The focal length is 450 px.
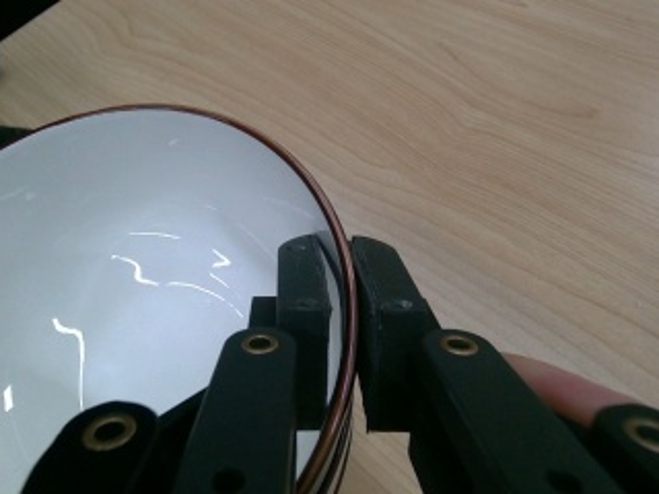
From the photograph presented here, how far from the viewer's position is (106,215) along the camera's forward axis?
16.4 cm

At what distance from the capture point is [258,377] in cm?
6.3

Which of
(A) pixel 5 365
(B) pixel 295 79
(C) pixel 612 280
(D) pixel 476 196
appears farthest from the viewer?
(B) pixel 295 79

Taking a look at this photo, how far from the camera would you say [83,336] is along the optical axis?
171 millimetres

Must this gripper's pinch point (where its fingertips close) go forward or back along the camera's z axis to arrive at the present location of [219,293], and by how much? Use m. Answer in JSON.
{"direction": "forward", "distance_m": 0.063}

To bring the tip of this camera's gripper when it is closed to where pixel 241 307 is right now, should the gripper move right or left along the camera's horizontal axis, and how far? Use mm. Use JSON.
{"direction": "left", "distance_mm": 36}

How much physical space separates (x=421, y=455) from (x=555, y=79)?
0.821 ft

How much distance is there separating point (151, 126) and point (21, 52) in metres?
0.272

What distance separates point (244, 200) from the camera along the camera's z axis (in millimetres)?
151

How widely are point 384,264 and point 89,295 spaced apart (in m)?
0.132

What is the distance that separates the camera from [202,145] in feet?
0.462

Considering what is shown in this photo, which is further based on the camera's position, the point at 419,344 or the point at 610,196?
the point at 610,196

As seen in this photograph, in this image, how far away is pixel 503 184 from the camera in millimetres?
231

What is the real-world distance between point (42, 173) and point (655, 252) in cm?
25.4

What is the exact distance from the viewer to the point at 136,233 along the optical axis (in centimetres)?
16.8

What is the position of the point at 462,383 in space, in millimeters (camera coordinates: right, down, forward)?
(18, 19, 63)

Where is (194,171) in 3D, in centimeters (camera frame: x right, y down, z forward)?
(-4.7, -2.6, 15.3)

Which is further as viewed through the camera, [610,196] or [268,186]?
[610,196]

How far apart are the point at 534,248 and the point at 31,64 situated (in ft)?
1.166

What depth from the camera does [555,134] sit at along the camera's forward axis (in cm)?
24.1

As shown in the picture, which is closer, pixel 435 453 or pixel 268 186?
pixel 435 453

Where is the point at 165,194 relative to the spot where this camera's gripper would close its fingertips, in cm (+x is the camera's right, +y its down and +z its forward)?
(-6.1, -2.6, 4.9)

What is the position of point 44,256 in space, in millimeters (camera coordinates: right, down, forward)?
(-108, 4, 161)

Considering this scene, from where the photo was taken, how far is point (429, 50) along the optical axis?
0.279 meters

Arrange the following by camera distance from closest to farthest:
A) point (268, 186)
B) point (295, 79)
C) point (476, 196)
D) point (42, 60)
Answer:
point (268, 186) < point (476, 196) < point (295, 79) < point (42, 60)

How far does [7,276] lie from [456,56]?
0.260m

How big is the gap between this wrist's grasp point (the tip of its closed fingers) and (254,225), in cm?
5.5
